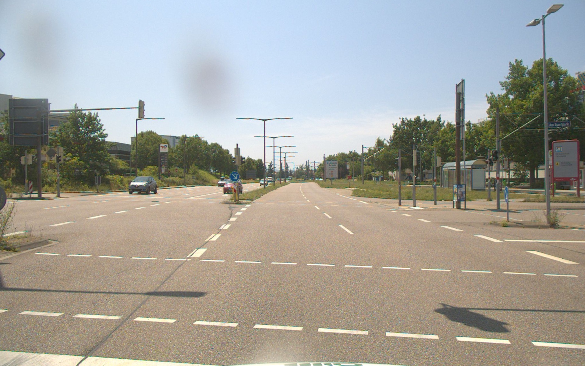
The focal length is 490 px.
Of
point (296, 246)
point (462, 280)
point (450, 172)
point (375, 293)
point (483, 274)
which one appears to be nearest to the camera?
point (375, 293)

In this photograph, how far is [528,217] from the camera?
2075cm

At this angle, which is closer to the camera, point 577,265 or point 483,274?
point 483,274

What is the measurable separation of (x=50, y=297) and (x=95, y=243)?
544 centimetres

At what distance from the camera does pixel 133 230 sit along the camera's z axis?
48.0 ft

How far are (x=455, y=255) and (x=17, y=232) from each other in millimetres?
11509

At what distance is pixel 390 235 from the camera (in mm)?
13591

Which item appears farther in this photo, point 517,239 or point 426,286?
point 517,239

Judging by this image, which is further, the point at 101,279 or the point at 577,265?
the point at 577,265

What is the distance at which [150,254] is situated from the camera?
9.99m

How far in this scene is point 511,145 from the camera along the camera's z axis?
67.3 metres

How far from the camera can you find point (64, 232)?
13.6m

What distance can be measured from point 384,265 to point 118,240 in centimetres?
693

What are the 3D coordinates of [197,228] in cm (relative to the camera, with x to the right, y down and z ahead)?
(-309, 144, 1531)

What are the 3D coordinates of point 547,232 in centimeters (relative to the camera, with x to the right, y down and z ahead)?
(745, 150, 1466)

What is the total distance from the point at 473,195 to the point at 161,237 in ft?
107

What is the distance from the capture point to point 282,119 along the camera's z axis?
6393 cm

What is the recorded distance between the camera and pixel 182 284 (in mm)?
7198

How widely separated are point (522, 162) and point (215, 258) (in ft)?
200

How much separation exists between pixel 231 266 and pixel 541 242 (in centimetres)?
832

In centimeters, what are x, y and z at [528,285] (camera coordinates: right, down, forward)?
(343, 149, 729)

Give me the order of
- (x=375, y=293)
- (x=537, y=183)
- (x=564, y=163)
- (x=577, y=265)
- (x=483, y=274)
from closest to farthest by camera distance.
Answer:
(x=375, y=293) < (x=483, y=274) < (x=577, y=265) < (x=564, y=163) < (x=537, y=183)

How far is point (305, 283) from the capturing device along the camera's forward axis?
740cm
